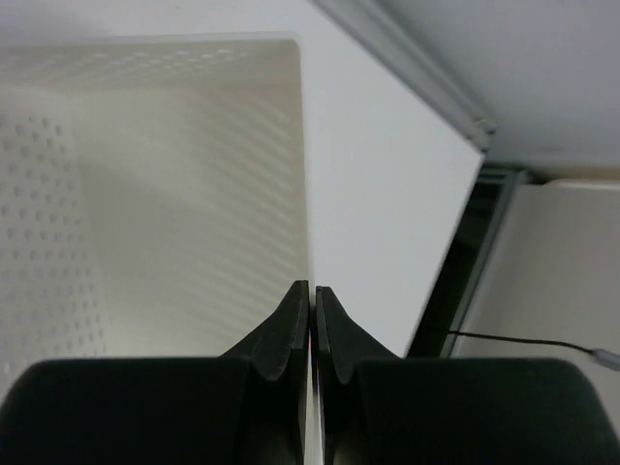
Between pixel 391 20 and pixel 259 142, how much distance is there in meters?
0.307

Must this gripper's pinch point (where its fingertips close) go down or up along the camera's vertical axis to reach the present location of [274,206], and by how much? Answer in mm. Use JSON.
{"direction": "up", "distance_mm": 38}

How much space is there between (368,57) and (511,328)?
0.493 meters

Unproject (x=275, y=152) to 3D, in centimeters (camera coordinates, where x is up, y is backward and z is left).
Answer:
(4.4, -19.9, 2.2)

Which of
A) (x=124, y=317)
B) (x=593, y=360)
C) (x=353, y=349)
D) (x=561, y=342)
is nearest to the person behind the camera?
(x=353, y=349)

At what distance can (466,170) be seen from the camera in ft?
1.732

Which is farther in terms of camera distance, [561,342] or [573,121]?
[561,342]

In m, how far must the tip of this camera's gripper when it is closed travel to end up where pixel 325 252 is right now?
0.262

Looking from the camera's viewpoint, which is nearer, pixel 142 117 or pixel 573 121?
pixel 142 117

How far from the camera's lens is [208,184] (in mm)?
200

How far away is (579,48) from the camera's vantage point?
0.367m

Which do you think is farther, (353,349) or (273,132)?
(273,132)

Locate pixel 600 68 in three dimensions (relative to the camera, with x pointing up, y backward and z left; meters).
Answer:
(0.170, -0.379, -0.285)

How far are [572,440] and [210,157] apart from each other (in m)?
0.192

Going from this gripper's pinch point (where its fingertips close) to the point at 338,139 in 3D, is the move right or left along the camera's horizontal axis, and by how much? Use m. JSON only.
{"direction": "right", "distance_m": 0.025}

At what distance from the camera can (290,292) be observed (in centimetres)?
13.0

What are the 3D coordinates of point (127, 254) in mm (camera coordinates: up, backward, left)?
(-9, -208, 104)

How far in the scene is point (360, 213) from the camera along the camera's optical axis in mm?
432

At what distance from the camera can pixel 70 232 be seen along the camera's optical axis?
7.59 inches

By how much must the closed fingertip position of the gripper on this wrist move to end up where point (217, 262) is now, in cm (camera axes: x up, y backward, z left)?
(0.8, -6.1, 5.2)

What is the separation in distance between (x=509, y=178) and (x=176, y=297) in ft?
2.177

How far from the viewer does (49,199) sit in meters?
0.182

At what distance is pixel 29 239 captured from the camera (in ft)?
0.574

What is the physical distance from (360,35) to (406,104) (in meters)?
0.095

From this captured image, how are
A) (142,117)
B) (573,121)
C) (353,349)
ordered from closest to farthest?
(353,349) < (142,117) < (573,121)

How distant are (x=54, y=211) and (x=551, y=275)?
2.186ft

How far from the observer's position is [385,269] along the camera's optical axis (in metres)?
0.471
